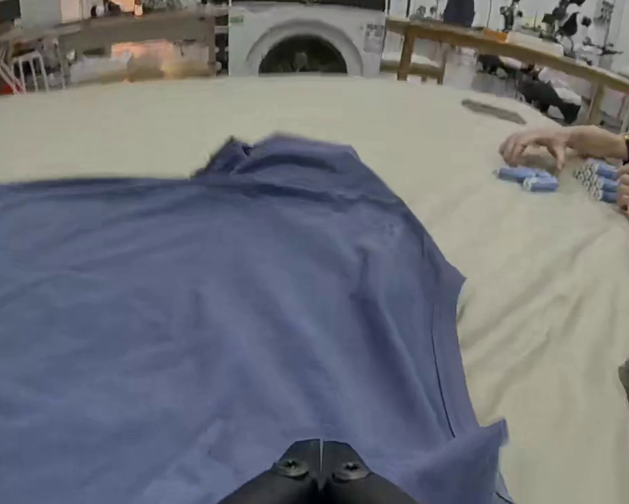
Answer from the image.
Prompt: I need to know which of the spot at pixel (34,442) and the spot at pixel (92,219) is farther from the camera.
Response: The spot at pixel (92,219) is the farther one.

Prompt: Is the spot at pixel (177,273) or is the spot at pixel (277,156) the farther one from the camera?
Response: The spot at pixel (277,156) is the farther one.

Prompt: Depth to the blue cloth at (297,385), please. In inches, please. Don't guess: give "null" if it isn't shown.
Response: Its depth is about 9.1 inches.

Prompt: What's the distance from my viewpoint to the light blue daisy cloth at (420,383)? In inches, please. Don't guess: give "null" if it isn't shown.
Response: null

